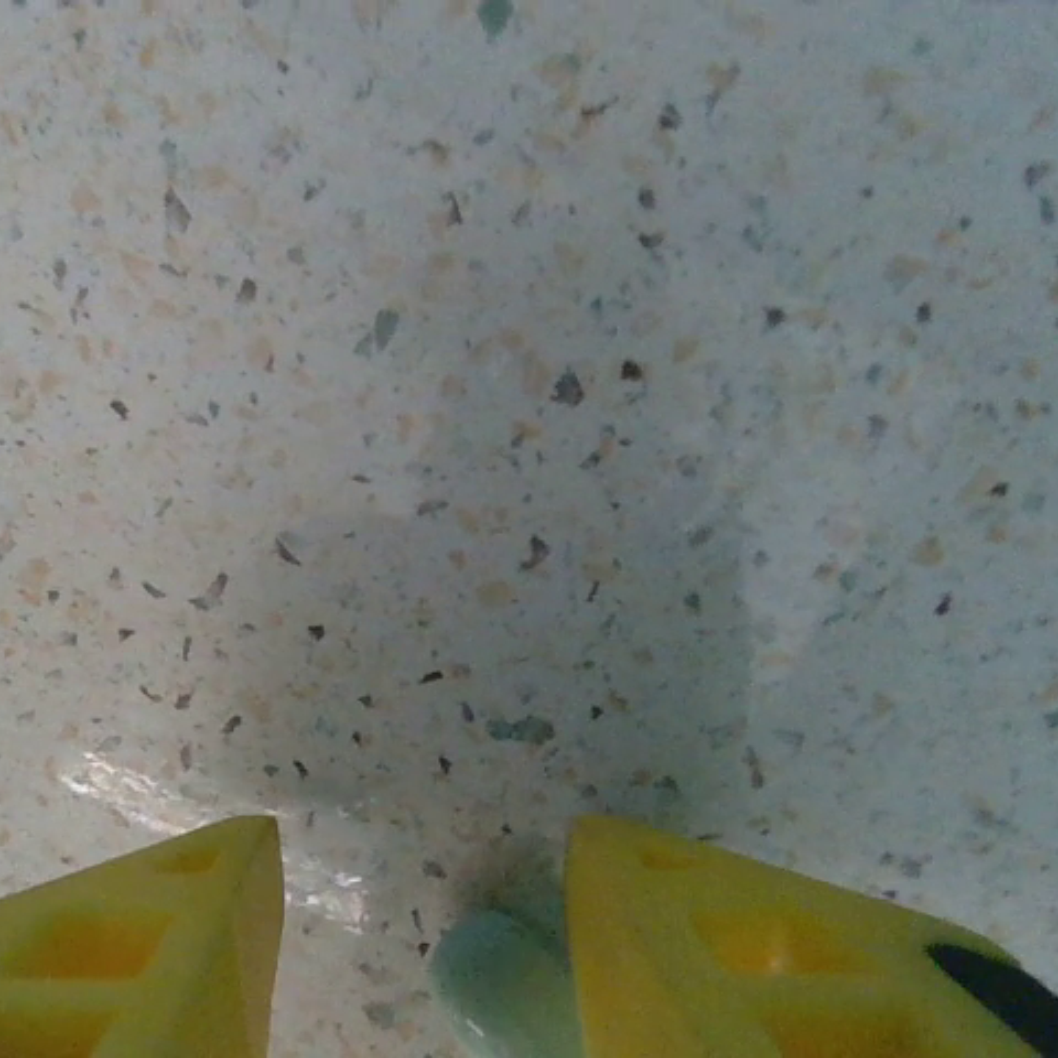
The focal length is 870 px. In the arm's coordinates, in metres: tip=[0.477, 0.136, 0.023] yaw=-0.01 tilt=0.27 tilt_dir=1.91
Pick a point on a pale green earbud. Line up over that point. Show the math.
Pale green earbud: at (499, 975)
Where the gripper would land: (428, 816)
Offset right in the image ≈ 0.008 m
Offset up in the image ≈ -0.013 m
Image right, in the arm's axes = (cos(yaw), sin(yaw)) = (cos(-0.01), sin(-0.01)) = (1.000, -0.010)
Image up, in the arm's axes = (-sin(yaw), cos(yaw)) = (0.010, 1.000)
Move = offset right · image right + offset up · image up = 0.008 · (1.000, -0.010) + (-0.013) · (0.010, 1.000) = (0.008, -0.013) m
Target = tip + move = (0.477, 0.136) + (0.008, -0.013) = (0.485, 0.123) m
Distance to move = √(0.008² + (-0.013)²) = 0.015 m
Already lined up (within 0.02 m)? 0.015 < 0.02, so yes
